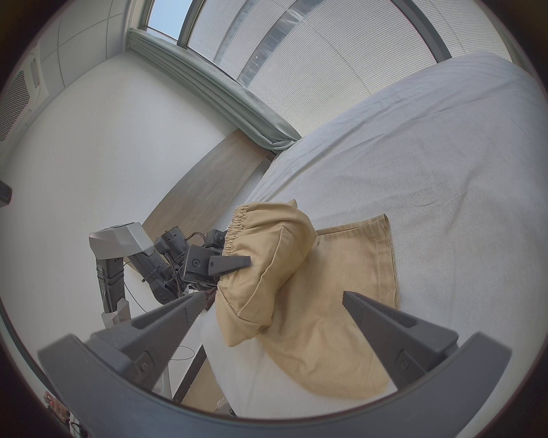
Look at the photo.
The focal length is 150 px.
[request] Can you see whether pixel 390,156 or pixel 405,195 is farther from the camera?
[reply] pixel 390,156
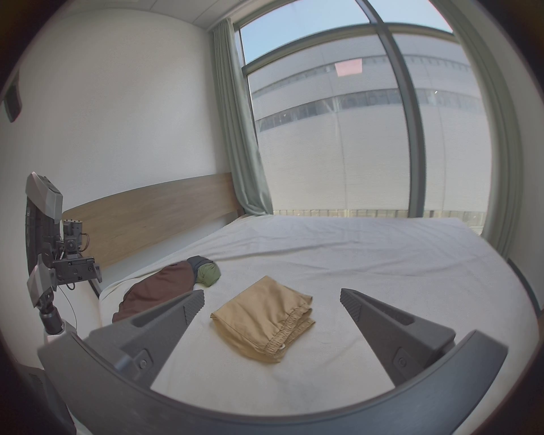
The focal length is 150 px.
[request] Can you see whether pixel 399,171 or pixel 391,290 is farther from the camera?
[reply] pixel 399,171
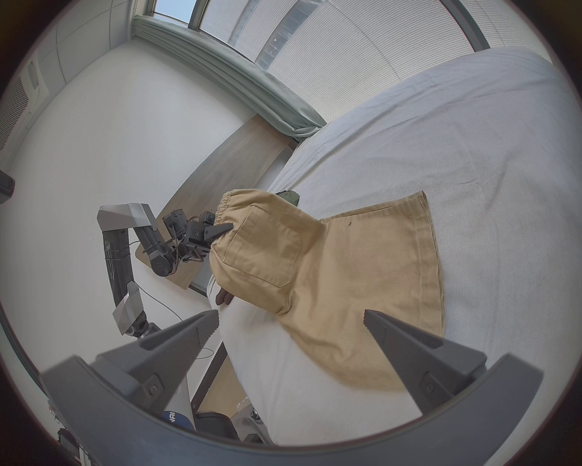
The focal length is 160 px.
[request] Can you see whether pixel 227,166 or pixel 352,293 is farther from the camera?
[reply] pixel 227,166
